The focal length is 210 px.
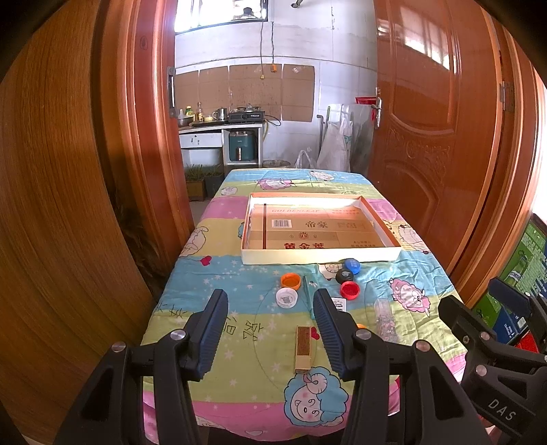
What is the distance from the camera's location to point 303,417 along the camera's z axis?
16.1 cm

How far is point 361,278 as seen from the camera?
1.070 feet

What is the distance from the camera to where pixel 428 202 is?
0.657 m

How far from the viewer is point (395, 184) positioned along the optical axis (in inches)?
35.18

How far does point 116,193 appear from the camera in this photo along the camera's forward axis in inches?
10.23

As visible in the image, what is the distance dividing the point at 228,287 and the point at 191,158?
2.091 metres

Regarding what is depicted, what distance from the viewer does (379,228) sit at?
43.1 centimetres

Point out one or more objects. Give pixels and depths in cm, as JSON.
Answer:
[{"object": "shallow cardboard tray", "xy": [321, 256], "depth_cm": 35.1}, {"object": "narrow brown box", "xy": [303, 348], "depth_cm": 22.0}]

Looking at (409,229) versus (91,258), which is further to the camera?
(409,229)

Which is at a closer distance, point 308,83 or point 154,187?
point 154,187

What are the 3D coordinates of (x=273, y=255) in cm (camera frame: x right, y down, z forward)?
(0.3, 2.7, 34.6)

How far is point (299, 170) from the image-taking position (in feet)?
2.572

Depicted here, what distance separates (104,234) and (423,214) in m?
0.965

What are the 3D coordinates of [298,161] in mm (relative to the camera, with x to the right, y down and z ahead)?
(199, -566, 1455)

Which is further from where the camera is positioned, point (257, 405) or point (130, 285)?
point (130, 285)

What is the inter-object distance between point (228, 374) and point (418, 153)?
3.188 feet

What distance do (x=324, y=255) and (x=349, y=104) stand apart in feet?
7.158

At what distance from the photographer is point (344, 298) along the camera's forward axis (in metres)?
0.283
